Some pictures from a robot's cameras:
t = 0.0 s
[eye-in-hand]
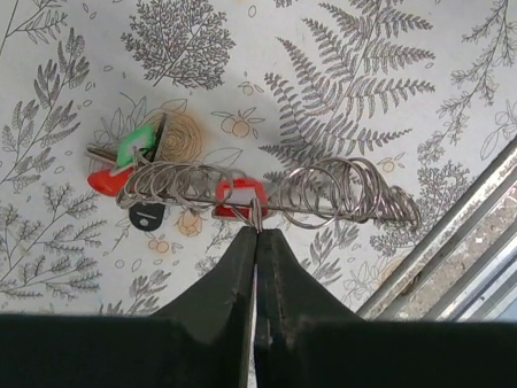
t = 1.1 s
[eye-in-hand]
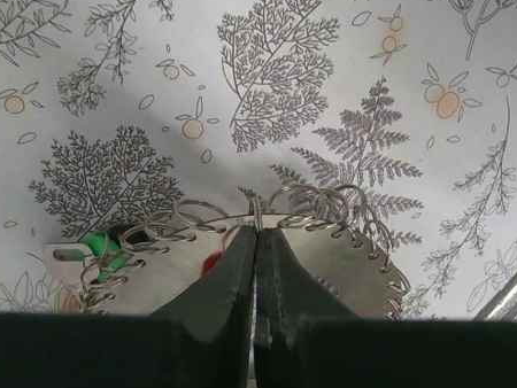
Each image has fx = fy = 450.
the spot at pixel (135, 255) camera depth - 19.6 centimeters
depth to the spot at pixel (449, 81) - 20.9 centimeters
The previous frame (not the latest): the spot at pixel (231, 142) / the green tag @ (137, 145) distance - 5.7 centimeters
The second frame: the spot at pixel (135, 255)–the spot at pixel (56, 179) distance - 4.7 centimeters
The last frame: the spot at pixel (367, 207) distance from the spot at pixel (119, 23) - 14.1 centimeters
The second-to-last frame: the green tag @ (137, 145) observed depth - 26.5 centimeters
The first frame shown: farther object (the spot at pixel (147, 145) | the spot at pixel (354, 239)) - the spot at pixel (354, 239)
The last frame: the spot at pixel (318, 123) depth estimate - 20.5 centimeters
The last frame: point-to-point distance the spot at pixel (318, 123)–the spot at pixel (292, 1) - 5.4 centimeters
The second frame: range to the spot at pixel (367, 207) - 22.3 centimeters
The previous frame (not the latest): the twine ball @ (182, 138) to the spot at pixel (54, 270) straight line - 13.0 centimeters
